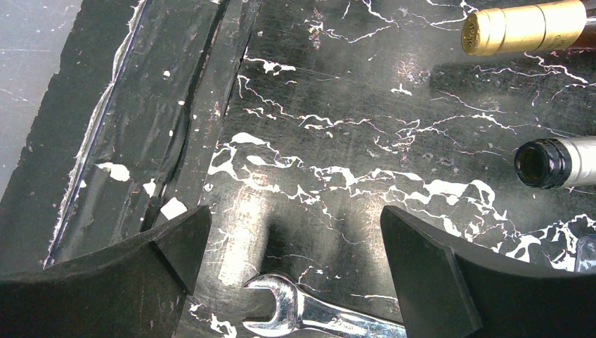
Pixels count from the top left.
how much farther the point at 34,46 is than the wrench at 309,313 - 47 millimetres
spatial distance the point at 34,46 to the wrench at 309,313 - 322 millimetres
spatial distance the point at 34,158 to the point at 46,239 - 68 millimetres
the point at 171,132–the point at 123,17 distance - 114 millimetres
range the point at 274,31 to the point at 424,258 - 223 millimetres
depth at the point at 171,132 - 251 millimetres
